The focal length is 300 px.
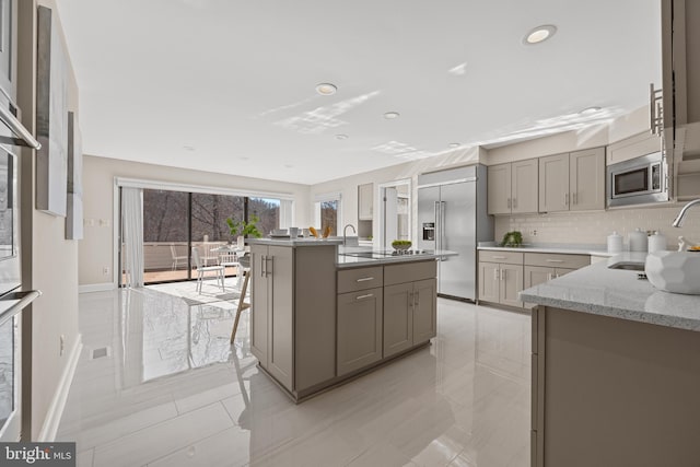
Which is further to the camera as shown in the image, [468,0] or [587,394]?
[468,0]

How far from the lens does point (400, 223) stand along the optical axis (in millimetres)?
6773

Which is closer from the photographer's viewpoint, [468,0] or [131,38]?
[468,0]

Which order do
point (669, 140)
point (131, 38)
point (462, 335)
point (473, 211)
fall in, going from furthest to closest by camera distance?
1. point (473, 211)
2. point (462, 335)
3. point (131, 38)
4. point (669, 140)

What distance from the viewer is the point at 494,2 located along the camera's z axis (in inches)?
70.4

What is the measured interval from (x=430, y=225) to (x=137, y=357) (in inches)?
171

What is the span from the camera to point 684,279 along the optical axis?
41.9 inches

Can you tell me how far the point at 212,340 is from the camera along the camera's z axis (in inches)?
123

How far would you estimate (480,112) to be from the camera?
132 inches

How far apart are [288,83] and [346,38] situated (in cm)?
84

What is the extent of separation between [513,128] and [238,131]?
3.59 m

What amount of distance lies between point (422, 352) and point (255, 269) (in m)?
1.69

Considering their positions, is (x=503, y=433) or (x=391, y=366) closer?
(x=503, y=433)

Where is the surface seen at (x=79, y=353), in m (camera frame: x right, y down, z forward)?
(-2.41, 1.07, 2.70)

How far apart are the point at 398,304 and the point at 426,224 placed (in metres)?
2.99

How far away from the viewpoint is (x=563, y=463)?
1.06 m

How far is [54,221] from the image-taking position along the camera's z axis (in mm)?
1781

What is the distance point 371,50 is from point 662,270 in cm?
213

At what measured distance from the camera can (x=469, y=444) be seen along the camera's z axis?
1.60 metres

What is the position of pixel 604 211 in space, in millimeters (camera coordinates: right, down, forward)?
(3277, -282, 3916)

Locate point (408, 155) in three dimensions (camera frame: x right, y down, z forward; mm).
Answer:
(1030, -1367, 5348)

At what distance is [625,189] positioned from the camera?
328 centimetres

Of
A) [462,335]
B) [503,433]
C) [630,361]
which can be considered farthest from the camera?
[462,335]
